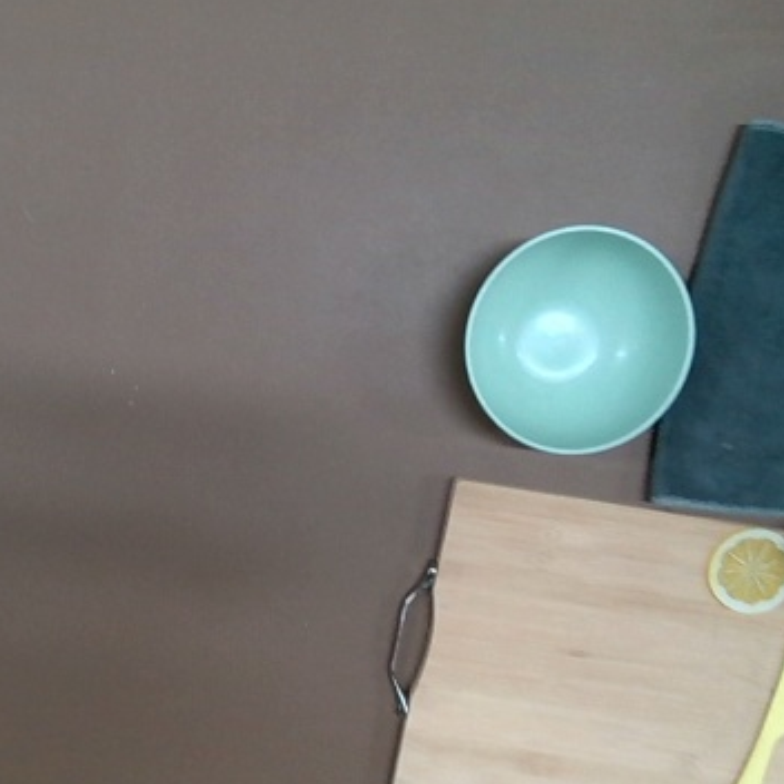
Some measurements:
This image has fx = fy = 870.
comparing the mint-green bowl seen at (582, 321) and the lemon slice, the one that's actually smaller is the lemon slice.
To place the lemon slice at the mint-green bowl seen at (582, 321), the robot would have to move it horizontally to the left in the image.
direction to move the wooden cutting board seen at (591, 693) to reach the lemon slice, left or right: right
